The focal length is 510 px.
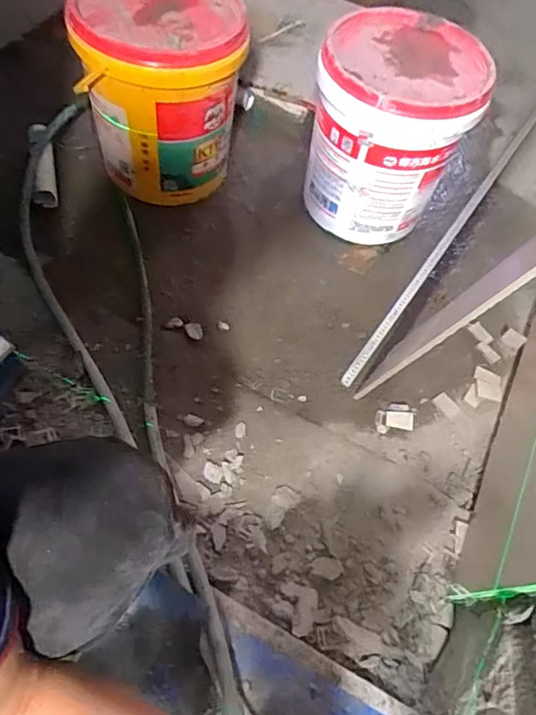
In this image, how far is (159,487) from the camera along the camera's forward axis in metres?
0.37

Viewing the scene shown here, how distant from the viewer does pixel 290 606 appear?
723 mm

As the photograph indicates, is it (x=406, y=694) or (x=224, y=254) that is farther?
(x=224, y=254)

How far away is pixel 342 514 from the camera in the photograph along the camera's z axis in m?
0.81

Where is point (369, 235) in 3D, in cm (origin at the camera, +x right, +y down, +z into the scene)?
(22.1, -26.6, 110.4)

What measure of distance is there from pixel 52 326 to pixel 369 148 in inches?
25.56

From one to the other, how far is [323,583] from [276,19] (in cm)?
134.5

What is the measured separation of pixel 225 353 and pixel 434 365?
1.349 ft

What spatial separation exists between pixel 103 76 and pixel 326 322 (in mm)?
587

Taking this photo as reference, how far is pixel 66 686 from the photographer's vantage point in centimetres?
37.2

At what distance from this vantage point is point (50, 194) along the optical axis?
1.04 meters

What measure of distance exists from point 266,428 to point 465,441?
0.36 m

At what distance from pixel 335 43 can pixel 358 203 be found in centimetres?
29.4

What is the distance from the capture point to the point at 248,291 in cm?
103.9

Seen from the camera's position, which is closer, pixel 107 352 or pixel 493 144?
pixel 107 352

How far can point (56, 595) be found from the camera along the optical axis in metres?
0.33

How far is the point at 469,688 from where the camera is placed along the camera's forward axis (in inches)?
23.18

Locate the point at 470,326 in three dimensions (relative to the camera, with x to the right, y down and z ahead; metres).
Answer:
(0.416, -0.064, 1.039)

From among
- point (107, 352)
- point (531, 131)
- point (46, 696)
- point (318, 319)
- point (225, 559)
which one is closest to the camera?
point (46, 696)

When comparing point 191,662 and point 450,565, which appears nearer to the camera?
point 191,662

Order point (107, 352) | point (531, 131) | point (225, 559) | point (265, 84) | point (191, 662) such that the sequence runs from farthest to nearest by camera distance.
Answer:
point (531, 131) → point (265, 84) → point (107, 352) → point (225, 559) → point (191, 662)

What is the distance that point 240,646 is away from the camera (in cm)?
66.3

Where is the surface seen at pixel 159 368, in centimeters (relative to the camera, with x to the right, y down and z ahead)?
(-19.3, 1.9, 89.9)
